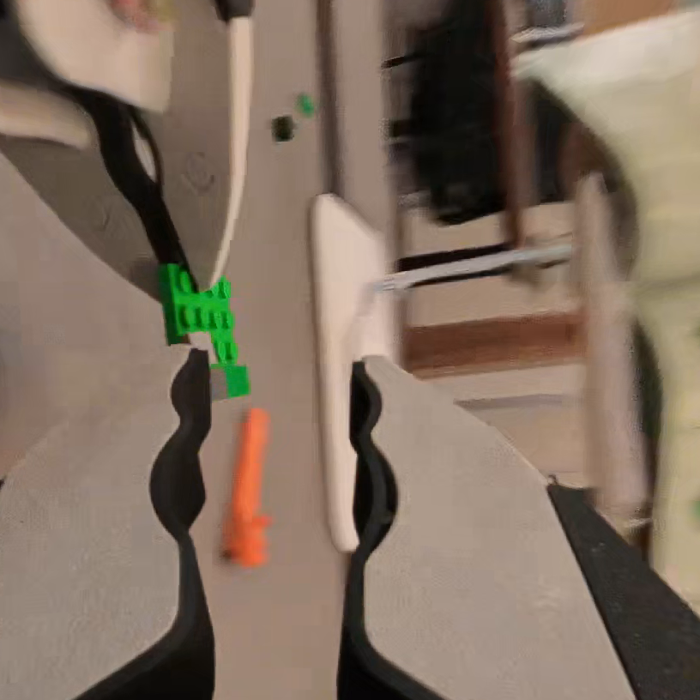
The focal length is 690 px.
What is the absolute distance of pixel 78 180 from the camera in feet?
0.502

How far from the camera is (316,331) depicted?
416 mm

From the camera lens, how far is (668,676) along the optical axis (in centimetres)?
7.0

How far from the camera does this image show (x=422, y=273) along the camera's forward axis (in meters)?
0.514

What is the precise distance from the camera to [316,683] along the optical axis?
359mm

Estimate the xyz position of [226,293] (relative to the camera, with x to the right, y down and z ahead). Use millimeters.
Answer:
(-34, -14, 178)

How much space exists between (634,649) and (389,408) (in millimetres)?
49

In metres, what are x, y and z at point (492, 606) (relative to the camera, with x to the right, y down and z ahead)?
(0.015, 0.028, 0.076)

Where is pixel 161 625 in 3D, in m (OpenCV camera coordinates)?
(-0.020, 0.029, 0.069)

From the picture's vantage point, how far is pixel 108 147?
0.497 feet

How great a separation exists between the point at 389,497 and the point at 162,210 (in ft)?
0.327

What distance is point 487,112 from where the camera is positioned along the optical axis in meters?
1.809

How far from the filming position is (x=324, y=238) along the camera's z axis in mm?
434

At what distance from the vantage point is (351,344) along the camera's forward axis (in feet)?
1.535
